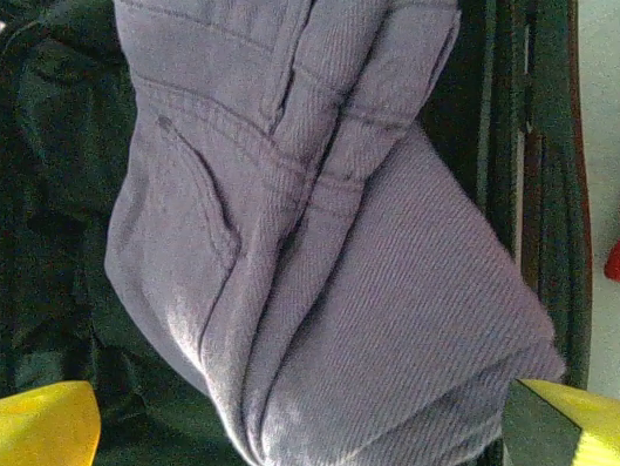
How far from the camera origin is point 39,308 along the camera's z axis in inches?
14.18

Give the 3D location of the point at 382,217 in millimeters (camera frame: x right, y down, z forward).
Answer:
(20, -4, 130)

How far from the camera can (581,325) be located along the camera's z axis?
0.14 meters

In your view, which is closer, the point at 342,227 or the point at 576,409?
the point at 576,409

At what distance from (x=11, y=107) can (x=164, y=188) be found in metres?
0.22

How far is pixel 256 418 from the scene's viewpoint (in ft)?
0.47

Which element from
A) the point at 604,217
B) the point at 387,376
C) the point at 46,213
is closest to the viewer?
the point at 387,376

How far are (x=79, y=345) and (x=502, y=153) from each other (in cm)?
36.5

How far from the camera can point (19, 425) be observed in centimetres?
7.0

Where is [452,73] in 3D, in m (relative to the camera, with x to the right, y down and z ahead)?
(0.044, -0.049, 0.143)

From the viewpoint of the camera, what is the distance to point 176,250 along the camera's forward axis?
0.653 ft

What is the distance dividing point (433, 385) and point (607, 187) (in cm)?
14.2

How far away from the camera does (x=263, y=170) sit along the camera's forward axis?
0.498ft

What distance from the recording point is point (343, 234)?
0.14 meters

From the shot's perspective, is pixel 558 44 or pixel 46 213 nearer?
pixel 558 44

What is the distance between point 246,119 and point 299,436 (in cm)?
10.9

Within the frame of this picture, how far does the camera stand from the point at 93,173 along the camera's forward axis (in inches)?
13.42

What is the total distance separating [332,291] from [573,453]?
0.07 meters

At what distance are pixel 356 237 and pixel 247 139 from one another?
61 millimetres

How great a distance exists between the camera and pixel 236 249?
160 millimetres

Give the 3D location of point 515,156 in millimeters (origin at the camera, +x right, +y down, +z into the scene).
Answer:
(58, -22, 132)

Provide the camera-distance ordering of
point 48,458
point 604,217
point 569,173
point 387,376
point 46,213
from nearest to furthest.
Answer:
point 48,458 → point 387,376 → point 569,173 → point 604,217 → point 46,213

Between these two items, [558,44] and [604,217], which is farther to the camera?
[604,217]
